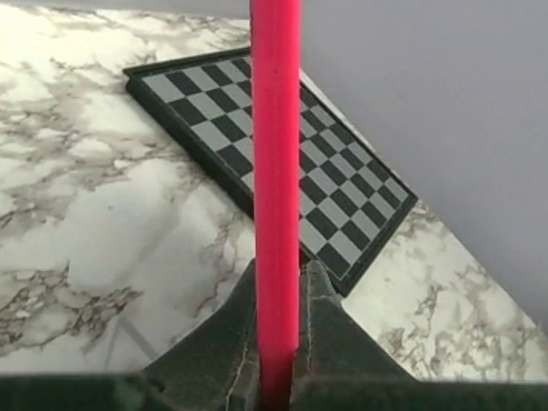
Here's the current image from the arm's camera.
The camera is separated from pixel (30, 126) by 50.7 centimeters.
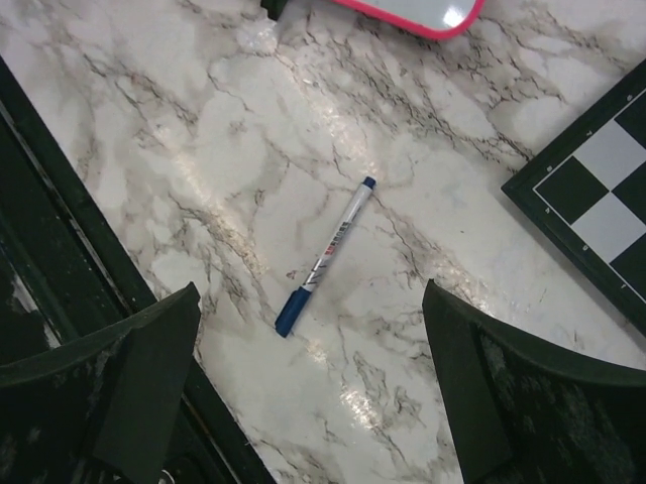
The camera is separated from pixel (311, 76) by 32.0 centimeters.
